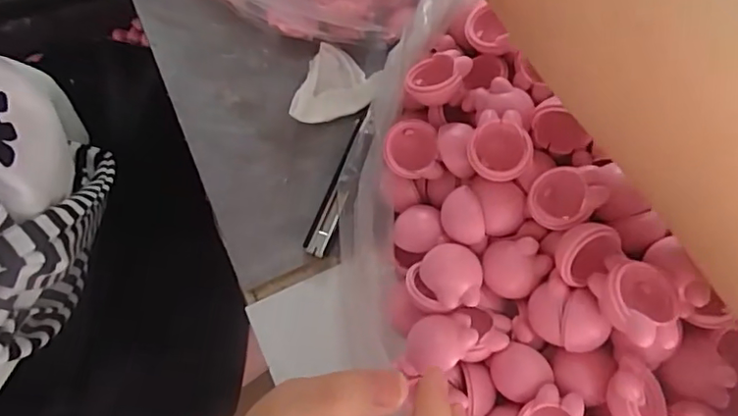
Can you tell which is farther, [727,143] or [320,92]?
[320,92]

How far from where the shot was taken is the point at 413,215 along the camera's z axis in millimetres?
288

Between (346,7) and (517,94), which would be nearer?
(517,94)

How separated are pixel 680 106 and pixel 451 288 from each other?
0.119m

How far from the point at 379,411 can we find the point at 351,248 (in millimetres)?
114

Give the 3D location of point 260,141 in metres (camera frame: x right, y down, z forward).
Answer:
(-0.064, -0.039, 0.332)

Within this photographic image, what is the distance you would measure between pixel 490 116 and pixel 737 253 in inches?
4.57

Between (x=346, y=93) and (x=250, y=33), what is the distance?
0.077 meters

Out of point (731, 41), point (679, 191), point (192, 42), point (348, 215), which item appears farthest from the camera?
point (192, 42)

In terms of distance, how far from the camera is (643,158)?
203 millimetres

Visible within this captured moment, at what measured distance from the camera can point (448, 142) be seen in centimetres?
27.8

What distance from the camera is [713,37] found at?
0.174 meters

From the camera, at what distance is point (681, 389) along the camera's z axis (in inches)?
9.77

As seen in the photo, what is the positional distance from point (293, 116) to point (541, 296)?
168 mm

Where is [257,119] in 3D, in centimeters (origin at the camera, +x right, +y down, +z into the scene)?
(-6.6, -5.3, 33.6)

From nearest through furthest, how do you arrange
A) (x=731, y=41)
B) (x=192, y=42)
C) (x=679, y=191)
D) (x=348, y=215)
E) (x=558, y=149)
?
(x=731, y=41) < (x=679, y=191) < (x=558, y=149) < (x=348, y=215) < (x=192, y=42)

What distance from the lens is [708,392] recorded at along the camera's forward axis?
0.242 metres

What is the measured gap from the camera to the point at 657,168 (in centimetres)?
20.1

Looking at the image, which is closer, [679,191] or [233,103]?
[679,191]

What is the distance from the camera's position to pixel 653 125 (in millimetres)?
195

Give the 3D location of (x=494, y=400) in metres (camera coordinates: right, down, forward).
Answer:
(0.060, 0.092, 0.270)

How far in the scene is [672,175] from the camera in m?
0.199

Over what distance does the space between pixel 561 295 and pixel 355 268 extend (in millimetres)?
108
